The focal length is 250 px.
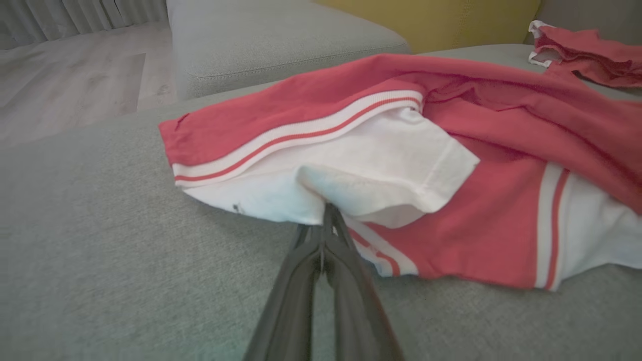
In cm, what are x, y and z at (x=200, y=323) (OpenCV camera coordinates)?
(-5.2, 5.7, 10.3)

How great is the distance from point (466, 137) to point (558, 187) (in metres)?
0.05

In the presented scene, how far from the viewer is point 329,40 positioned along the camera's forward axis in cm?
53.0

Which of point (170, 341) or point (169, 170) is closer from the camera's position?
point (170, 341)

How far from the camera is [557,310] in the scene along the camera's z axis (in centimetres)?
10.7

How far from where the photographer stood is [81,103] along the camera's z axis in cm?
115.4

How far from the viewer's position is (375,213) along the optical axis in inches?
3.98

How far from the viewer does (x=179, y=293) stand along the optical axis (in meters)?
0.11

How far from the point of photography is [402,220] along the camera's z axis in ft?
0.37

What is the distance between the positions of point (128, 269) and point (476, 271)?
17.1 cm

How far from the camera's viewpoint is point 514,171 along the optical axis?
12.0cm

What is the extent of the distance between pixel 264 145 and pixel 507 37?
0.78 meters

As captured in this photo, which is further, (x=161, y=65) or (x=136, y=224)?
(x=161, y=65)

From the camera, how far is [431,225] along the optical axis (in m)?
0.12

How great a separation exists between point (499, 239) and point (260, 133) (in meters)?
0.14

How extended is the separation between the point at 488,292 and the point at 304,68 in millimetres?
498

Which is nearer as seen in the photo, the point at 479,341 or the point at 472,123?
the point at 479,341

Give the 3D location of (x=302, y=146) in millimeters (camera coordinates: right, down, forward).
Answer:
(-11, -27, 146)

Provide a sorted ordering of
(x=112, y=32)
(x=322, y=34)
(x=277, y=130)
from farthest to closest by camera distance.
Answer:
(x=112, y=32) > (x=322, y=34) > (x=277, y=130)

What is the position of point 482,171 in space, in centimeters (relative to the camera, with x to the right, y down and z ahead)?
(8.4, -1.0, 12.5)

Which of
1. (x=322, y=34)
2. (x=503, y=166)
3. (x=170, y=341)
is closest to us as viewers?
(x=170, y=341)

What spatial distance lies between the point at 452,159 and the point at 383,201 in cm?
4.6

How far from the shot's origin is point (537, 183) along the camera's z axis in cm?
11.9
